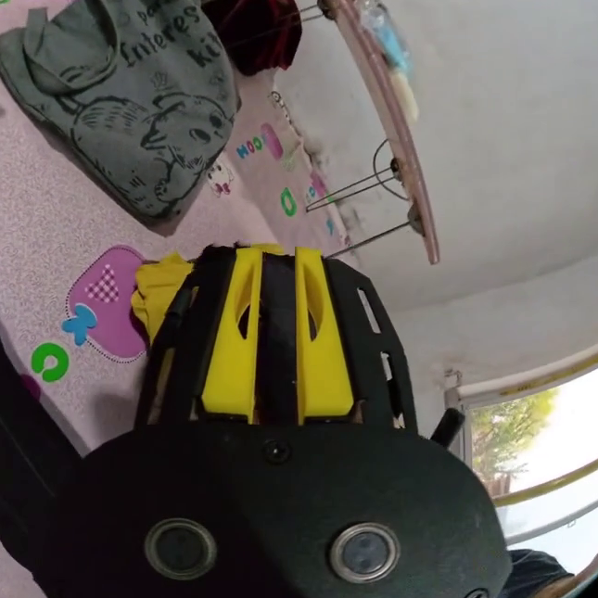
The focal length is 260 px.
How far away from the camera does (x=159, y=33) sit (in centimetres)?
20.2

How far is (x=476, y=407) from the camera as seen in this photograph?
1190mm

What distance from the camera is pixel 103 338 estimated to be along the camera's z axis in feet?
0.796

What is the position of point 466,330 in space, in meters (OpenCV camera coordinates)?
(0.932, 0.205, 1.296)

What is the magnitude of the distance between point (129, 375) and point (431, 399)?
1.337 meters

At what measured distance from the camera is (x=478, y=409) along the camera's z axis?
1.190 meters

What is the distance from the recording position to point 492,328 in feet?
3.996

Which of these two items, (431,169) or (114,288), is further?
(431,169)

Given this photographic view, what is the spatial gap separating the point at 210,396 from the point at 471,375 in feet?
4.783

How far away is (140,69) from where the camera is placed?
21.5 cm

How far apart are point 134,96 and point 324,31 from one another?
0.806 meters

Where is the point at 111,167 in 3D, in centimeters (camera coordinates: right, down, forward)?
(-21.3, -14.3, 22.0)

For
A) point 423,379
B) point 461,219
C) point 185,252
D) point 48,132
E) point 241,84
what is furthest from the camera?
point 423,379

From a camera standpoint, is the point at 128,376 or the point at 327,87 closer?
the point at 128,376

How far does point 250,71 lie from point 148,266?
2.439ft

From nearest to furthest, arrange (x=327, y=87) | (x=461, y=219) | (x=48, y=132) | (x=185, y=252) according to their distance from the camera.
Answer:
(x=48, y=132), (x=185, y=252), (x=327, y=87), (x=461, y=219)

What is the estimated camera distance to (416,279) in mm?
1393

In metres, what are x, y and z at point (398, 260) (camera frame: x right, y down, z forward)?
(0.527, -0.192, 1.317)

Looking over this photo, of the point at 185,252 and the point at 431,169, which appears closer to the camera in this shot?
the point at 185,252

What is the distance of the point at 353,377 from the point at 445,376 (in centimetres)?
141.6

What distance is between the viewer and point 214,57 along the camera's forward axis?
25.9cm

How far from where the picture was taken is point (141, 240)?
0.298 metres

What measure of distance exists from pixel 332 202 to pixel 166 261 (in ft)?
3.220
